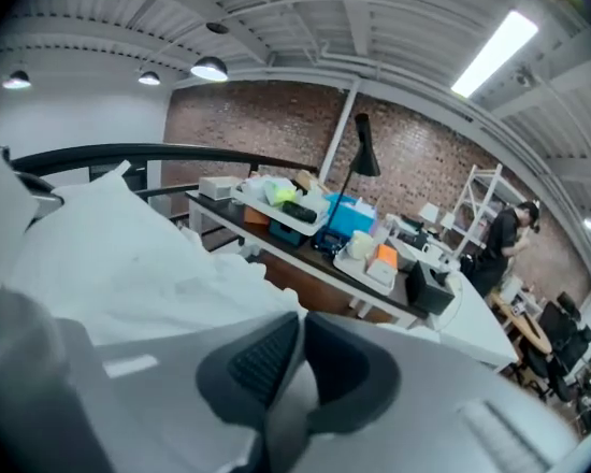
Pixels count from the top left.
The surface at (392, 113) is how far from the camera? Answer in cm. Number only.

181.7

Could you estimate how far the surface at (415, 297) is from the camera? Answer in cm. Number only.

44.5

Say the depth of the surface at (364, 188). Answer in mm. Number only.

2340

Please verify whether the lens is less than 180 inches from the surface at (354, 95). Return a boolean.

true

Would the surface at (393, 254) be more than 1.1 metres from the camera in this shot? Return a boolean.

false

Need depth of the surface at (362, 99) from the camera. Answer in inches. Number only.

75.5

